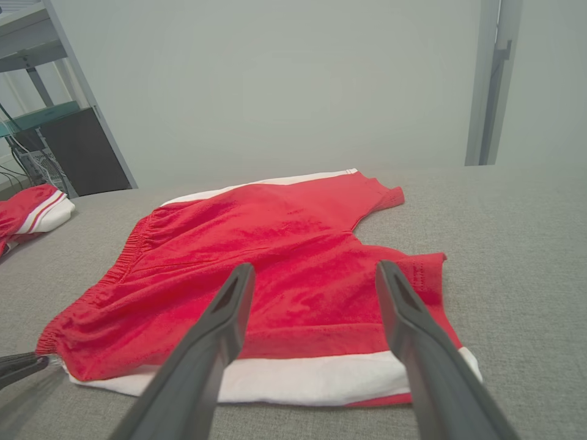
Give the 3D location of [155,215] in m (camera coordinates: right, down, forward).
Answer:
(-0.153, -0.004, 0.346)

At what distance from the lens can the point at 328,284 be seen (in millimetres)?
226

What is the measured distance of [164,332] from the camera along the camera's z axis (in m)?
0.221

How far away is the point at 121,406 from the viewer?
0.631 feet

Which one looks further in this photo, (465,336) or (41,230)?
(41,230)

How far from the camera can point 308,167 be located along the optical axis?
0.781 meters

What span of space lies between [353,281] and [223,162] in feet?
2.289

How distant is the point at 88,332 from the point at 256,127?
2.056 ft

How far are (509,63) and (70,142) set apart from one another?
1.612m

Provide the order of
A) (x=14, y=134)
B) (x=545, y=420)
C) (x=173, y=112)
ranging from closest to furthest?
1. (x=545, y=420)
2. (x=173, y=112)
3. (x=14, y=134)

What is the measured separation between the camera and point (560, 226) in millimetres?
256

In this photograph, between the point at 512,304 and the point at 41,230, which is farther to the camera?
the point at 41,230

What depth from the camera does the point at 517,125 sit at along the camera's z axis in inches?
24.29

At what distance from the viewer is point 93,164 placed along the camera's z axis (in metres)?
1.534

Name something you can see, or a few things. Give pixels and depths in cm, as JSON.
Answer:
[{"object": "garment", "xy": [287, 256], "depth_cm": 26.6}]

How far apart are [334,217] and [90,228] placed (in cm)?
35.2

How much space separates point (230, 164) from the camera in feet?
2.745

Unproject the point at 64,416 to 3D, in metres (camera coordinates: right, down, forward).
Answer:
(-0.154, 0.132, 0.196)
